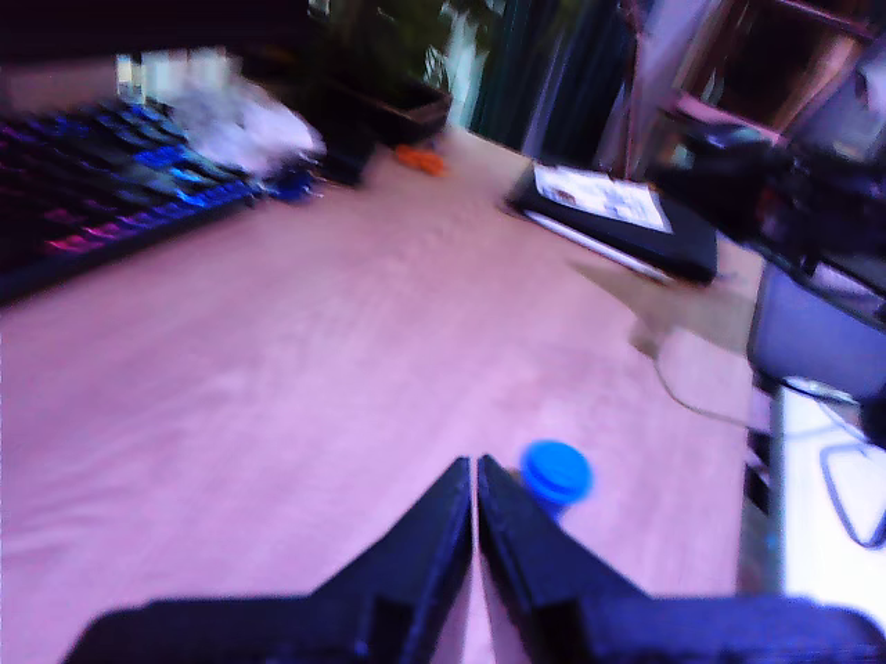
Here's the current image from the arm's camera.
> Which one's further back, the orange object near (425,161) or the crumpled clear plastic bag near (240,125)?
orange object
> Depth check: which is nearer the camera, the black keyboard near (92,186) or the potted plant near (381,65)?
black keyboard
